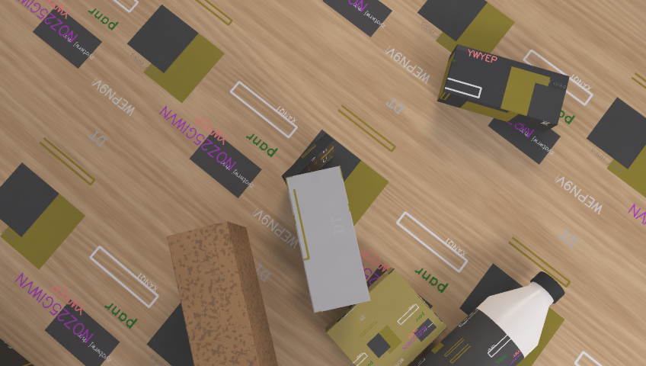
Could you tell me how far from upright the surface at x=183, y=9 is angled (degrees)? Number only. 90
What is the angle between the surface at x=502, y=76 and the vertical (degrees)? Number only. 90
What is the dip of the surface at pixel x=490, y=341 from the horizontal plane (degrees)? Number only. 18
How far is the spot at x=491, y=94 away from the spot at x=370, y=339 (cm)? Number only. 27.4
